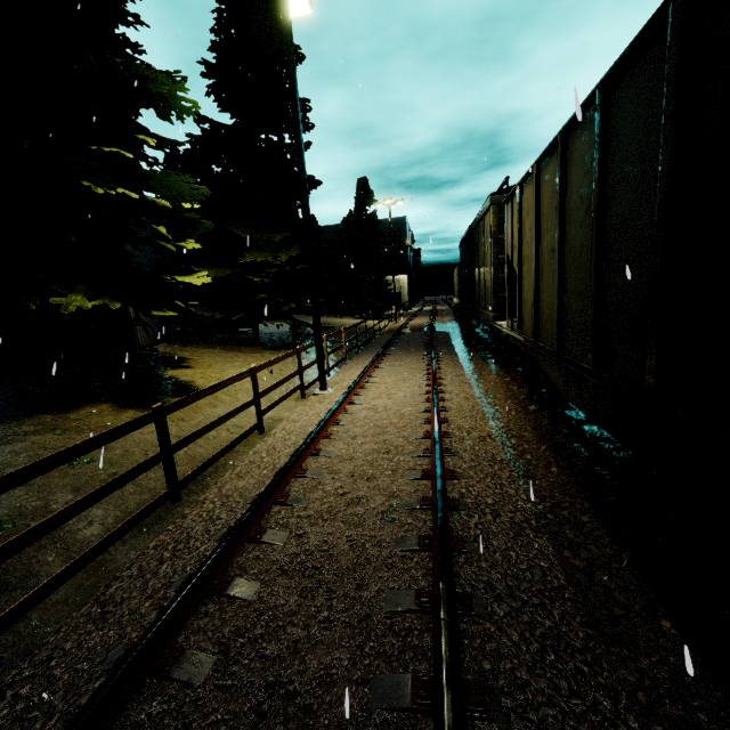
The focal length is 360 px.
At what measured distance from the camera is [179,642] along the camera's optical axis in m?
2.75

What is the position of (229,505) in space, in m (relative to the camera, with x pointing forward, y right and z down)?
(4.63, -1.71, 1.79)

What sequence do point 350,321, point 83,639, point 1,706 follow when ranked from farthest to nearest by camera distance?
point 350,321, point 83,639, point 1,706

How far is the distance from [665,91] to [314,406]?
759cm

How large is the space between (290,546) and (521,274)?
6.27 m

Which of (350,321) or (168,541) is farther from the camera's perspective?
(350,321)

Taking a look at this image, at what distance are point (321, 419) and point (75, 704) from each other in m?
5.43

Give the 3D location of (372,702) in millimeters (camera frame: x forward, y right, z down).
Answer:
(2252, 46, 2080)

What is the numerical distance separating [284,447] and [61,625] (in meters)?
3.51

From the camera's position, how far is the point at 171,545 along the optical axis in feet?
13.1

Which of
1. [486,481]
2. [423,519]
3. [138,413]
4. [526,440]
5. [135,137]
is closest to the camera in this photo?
[423,519]

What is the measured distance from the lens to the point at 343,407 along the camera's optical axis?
8.15 m

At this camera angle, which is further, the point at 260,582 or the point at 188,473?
the point at 188,473

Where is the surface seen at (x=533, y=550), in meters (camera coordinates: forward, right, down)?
(3.52, 1.62, 1.79)

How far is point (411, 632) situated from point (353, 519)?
153 cm

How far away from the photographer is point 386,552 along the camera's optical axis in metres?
3.55

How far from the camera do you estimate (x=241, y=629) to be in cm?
283

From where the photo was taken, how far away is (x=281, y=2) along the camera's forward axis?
8359 millimetres

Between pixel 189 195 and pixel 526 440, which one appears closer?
pixel 526 440

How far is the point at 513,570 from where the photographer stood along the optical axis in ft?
10.6

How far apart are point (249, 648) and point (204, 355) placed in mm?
11870

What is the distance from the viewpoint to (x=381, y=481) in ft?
16.1

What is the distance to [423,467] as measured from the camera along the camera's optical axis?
17.1ft
